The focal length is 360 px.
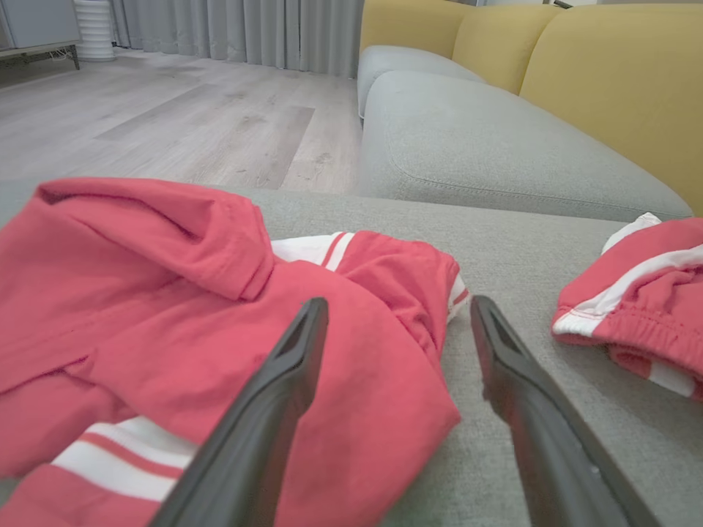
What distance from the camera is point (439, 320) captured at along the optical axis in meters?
0.153

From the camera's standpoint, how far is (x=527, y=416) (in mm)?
66

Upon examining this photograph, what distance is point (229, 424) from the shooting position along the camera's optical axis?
66mm

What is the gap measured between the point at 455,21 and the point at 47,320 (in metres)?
2.715

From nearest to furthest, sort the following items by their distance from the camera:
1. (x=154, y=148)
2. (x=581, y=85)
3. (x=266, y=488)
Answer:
1. (x=266, y=488)
2. (x=581, y=85)
3. (x=154, y=148)

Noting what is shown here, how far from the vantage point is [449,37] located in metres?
2.282

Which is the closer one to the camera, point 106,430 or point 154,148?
point 106,430

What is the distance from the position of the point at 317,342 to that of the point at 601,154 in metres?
0.770

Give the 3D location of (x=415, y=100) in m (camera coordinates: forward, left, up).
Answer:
(0.826, -0.149, 0.375)

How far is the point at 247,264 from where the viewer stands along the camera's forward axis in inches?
6.41

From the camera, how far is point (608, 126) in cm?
84.7

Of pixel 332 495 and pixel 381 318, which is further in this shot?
pixel 381 318

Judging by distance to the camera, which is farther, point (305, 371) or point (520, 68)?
point (520, 68)

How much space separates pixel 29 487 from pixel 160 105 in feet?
6.858

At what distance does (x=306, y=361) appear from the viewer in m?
0.080

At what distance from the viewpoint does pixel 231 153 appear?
1424 millimetres

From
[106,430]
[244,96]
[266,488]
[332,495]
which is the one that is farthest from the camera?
[244,96]

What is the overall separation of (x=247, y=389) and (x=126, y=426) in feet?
0.246

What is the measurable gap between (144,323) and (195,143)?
1.488m

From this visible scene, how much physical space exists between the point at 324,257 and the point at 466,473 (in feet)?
0.409

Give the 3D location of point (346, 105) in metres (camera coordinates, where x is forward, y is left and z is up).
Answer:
(2.297, 0.023, 0.990)

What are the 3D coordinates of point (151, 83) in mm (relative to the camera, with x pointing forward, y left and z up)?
(2209, 1135, 1033)

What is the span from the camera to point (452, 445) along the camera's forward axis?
0.424 feet
